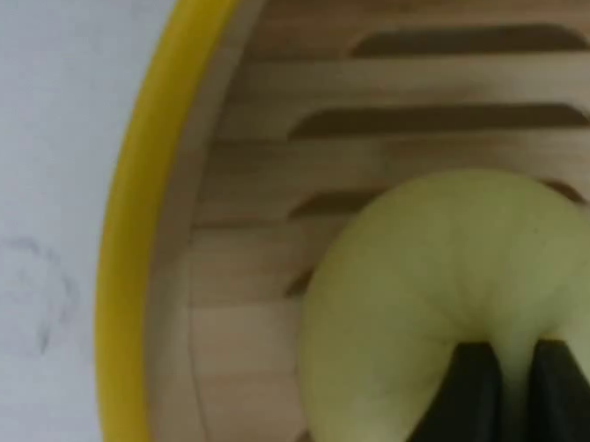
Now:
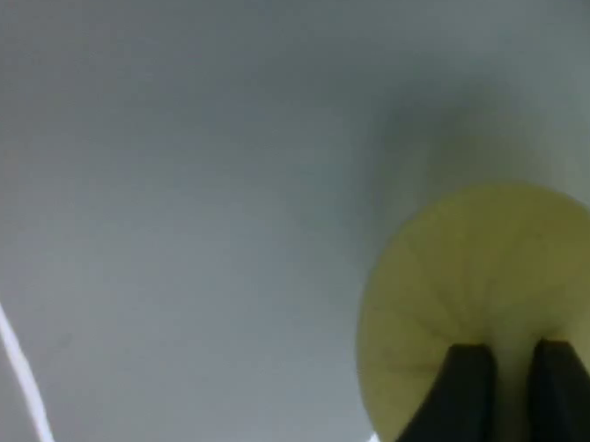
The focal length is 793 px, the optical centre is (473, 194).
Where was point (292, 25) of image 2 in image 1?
out of view
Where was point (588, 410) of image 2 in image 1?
on the gripper
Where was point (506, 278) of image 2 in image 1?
moved
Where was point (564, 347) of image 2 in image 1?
on the gripper
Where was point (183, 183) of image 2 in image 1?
out of view
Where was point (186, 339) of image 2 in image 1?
out of view
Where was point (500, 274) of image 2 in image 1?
moved
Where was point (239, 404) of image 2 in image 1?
out of view
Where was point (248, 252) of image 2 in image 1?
out of view
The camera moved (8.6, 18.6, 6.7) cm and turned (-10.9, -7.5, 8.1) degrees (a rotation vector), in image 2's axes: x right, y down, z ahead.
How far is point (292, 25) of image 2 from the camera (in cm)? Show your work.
Same point in image 1: out of view, so can't triangulate
Estimated depth ≈ 14.8 cm
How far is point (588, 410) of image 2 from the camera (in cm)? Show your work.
Same point in image 1: it moves with the camera, so can't triangulate
Estimated depth ≈ 9.4 cm
